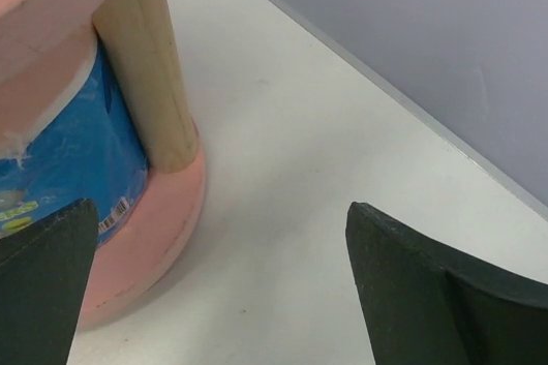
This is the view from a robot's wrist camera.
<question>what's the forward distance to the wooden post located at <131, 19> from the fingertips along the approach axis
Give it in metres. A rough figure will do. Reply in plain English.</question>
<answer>The approach depth from the fingertips to the wooden post located at <131, 19> is about 0.06 m.</answer>
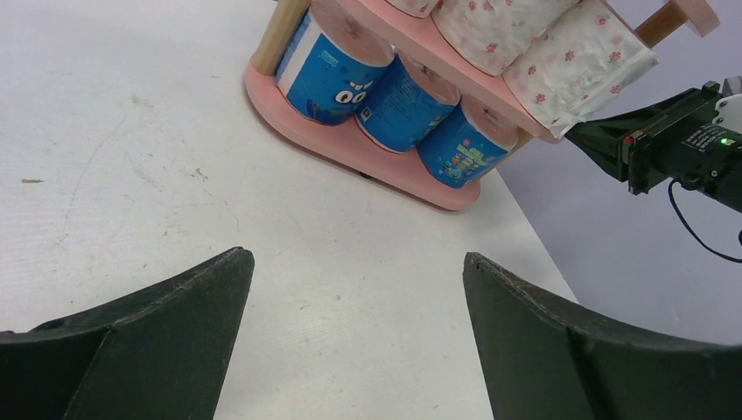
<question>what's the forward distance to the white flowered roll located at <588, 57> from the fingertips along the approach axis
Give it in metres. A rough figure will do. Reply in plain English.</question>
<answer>The approach depth from the fingertips to the white flowered roll located at <588, 57> is about 0.28 m.</answer>
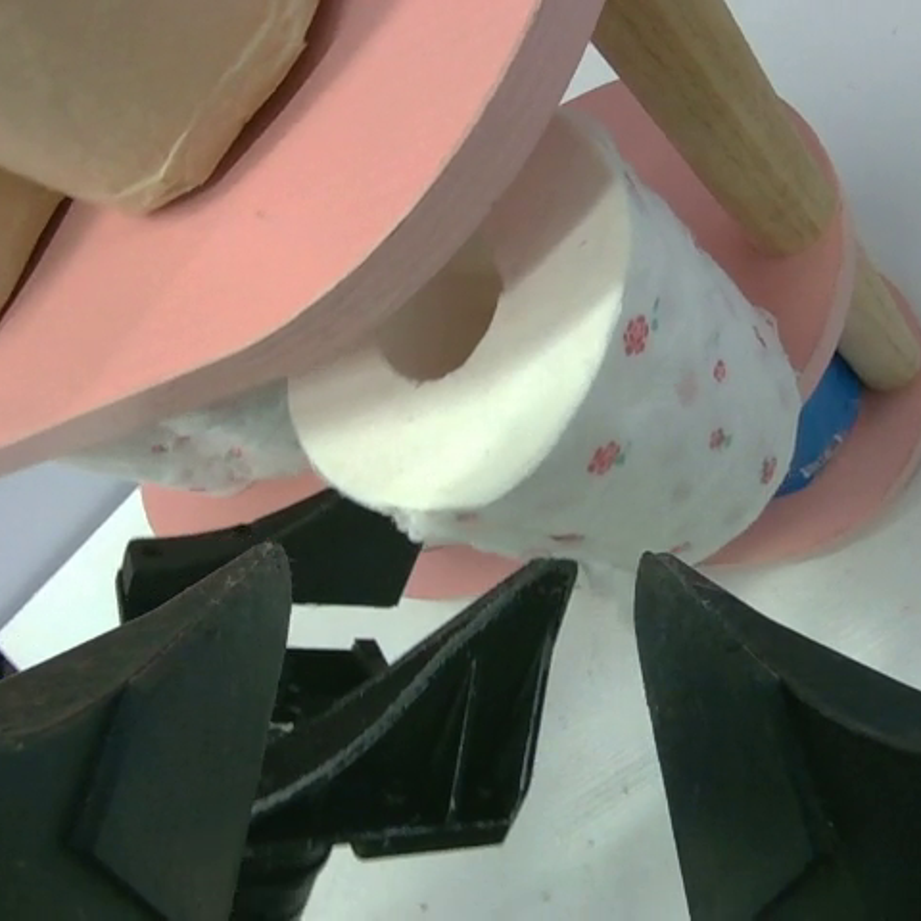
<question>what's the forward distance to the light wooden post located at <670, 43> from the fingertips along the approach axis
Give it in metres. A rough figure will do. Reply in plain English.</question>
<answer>The approach depth from the fingertips to the light wooden post located at <670, 43> is about 0.12 m.</answer>
